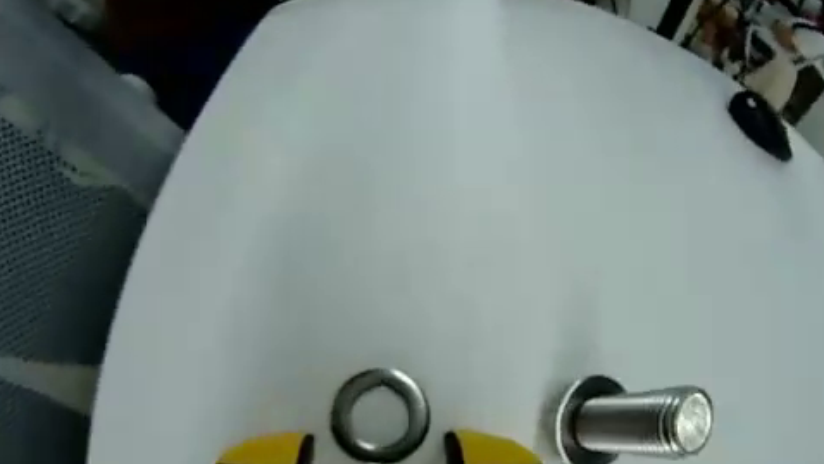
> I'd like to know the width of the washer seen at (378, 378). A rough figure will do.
Approx. 3 cm.
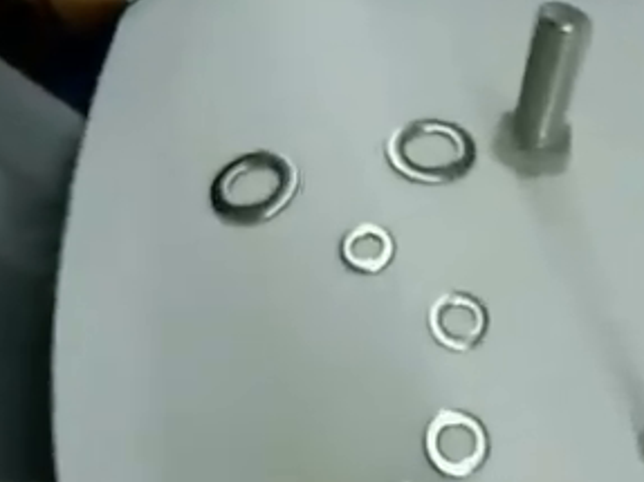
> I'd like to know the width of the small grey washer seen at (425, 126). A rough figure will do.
Approx. 4 cm.
